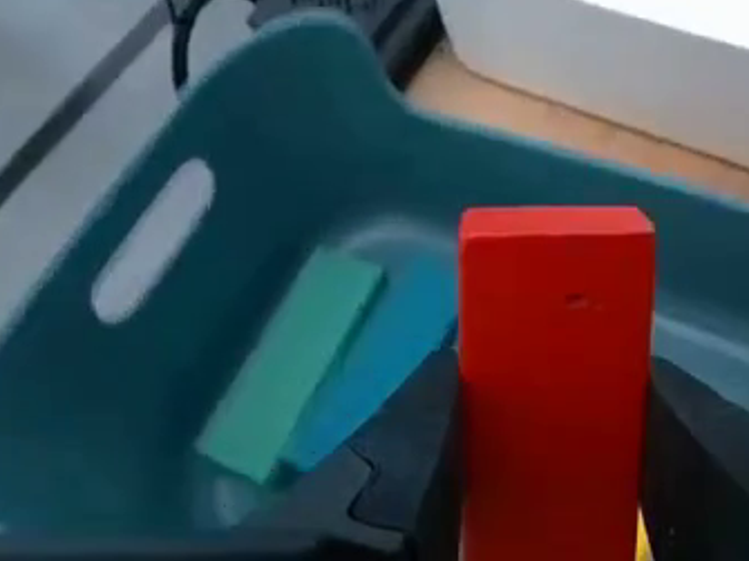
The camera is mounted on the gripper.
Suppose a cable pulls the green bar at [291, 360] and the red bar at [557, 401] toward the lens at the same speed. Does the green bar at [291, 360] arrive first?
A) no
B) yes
A
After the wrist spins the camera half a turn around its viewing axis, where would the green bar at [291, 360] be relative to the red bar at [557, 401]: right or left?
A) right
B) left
A
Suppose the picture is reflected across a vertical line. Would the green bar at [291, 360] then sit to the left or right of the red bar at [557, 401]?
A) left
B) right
B
